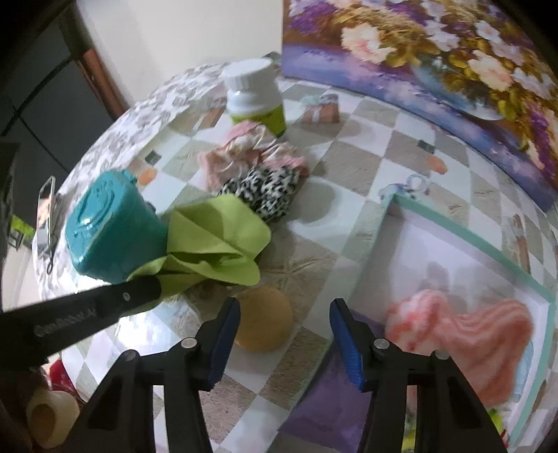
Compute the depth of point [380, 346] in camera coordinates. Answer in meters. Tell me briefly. Depth: 0.073 m.
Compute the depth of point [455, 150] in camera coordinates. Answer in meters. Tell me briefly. Depth: 0.209 m.
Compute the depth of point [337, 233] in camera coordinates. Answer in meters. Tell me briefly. Depth: 0.181 m.
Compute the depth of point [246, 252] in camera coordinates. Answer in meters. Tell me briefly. Depth: 0.159 m.
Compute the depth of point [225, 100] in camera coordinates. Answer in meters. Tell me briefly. Depth: 0.290 m.
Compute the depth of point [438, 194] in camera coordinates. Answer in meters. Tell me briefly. Depth: 0.185 m.
